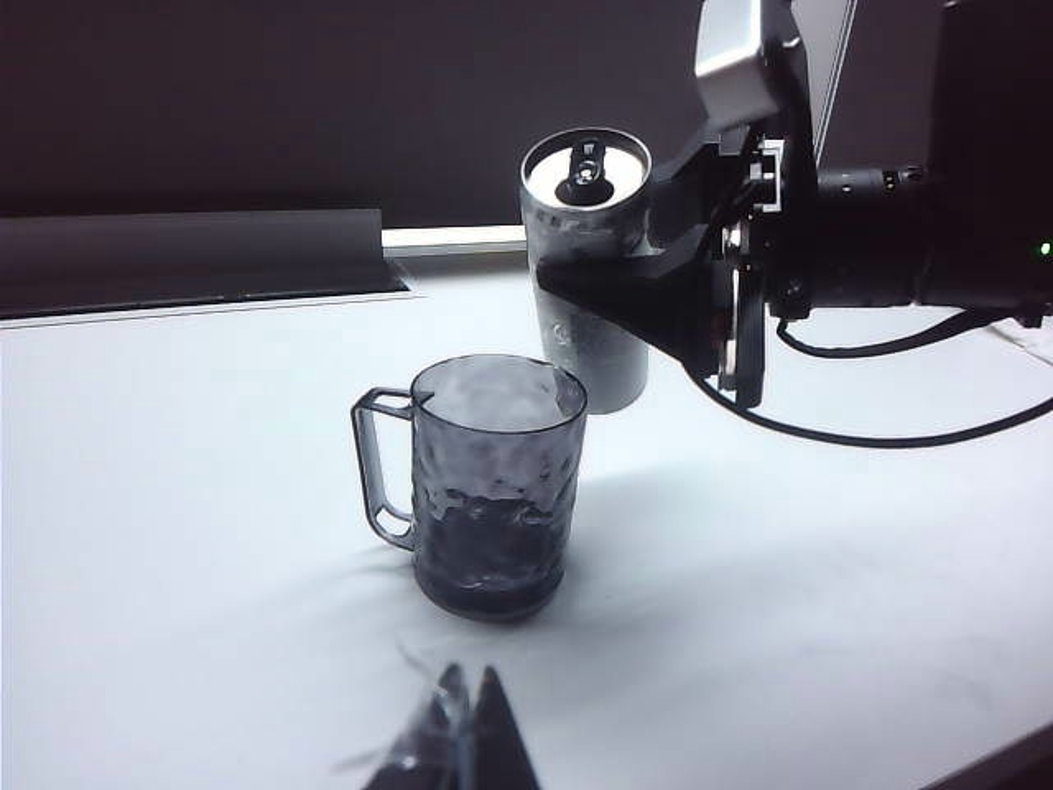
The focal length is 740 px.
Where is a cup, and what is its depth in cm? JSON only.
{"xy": [489, 484], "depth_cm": 30.0}
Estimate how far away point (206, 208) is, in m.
0.695
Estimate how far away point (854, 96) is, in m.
0.970
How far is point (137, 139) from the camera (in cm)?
64.5
